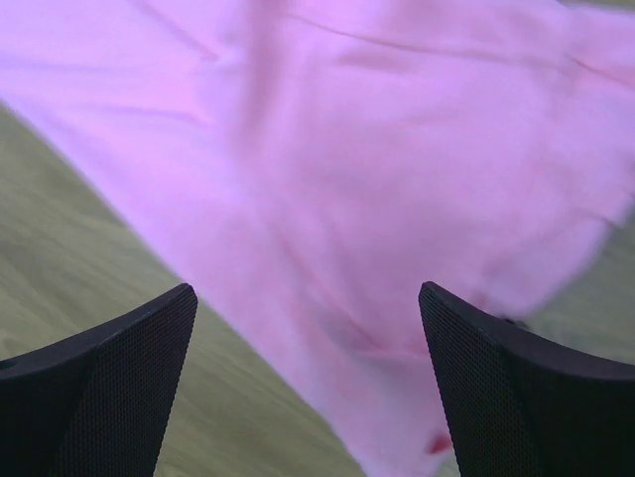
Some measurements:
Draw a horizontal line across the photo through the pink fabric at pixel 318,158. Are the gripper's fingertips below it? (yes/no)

Yes.

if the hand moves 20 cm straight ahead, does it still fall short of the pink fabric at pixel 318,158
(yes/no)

No.

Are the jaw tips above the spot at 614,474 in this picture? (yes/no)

Yes.

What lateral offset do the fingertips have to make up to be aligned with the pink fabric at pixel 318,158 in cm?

For the pink fabric at pixel 318,158: 0.5 cm to the right.

